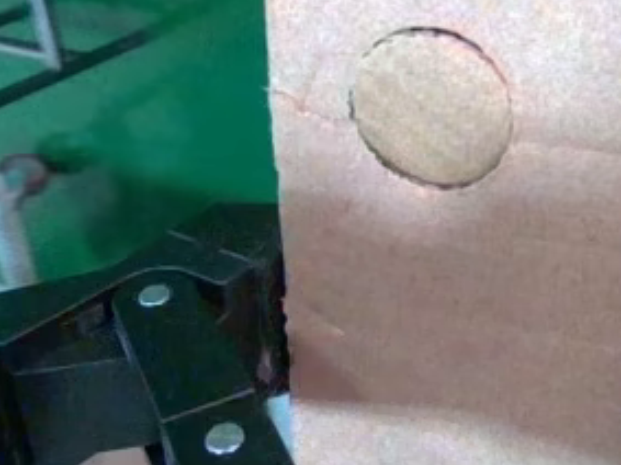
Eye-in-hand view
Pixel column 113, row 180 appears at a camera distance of 187 cm.
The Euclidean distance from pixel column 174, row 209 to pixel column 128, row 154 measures 13 cm.
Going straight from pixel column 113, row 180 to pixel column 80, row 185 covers 11 cm.
